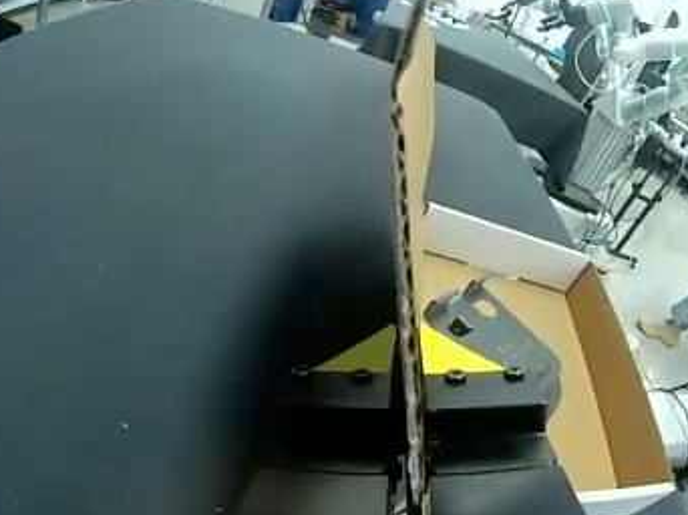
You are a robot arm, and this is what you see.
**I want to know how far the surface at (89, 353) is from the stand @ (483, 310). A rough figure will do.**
about 229 millimetres

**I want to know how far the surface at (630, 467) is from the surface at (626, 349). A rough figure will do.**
about 84 millimetres

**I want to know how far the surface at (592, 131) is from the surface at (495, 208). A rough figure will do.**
about 1797 millimetres

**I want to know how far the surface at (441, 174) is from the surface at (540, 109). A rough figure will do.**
about 934 millimetres

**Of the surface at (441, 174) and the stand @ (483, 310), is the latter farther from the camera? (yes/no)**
no

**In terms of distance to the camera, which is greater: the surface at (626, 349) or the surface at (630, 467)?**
the surface at (626, 349)

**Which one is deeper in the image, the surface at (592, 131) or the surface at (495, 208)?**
the surface at (592, 131)

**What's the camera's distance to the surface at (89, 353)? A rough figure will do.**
about 175 millimetres

